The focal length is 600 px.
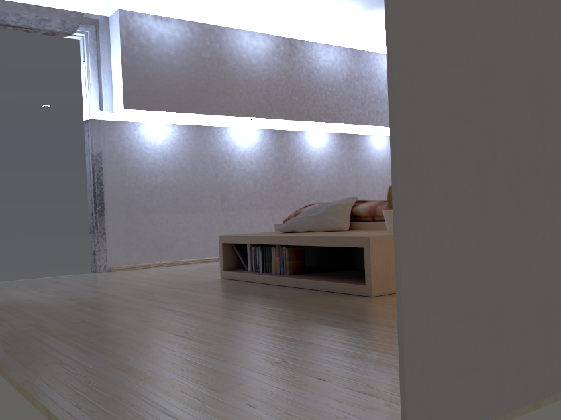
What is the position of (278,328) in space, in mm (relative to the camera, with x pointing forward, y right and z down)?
(2286, -7, 459)

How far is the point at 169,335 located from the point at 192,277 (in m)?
2.10

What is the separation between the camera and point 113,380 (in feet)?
5.38

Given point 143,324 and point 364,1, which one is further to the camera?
point 364,1

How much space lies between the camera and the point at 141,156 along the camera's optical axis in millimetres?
5297

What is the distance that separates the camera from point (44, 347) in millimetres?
2126

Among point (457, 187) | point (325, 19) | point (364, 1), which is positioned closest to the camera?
point (457, 187)

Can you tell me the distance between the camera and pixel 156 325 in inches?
96.7

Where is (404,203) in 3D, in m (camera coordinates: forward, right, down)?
(1.08, 0.22, -0.01)

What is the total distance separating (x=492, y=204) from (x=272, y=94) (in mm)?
4820

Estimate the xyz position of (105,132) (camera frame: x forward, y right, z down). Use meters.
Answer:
(5.11, -1.50, -0.67)

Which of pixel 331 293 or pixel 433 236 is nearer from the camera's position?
pixel 433 236

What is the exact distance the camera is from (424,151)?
112cm

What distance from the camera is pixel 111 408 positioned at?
1397mm

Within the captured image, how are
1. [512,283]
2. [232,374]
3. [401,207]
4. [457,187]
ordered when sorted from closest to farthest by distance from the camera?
[401,207]
[457,187]
[512,283]
[232,374]

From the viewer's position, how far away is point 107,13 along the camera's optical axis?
5.16m

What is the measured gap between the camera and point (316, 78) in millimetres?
6236

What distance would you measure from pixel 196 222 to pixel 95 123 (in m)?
1.28

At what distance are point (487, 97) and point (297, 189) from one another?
201 inches

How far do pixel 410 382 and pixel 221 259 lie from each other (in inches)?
124

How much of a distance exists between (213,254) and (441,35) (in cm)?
471

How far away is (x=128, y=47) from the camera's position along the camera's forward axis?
5025 millimetres

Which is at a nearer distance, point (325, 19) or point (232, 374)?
point (232, 374)
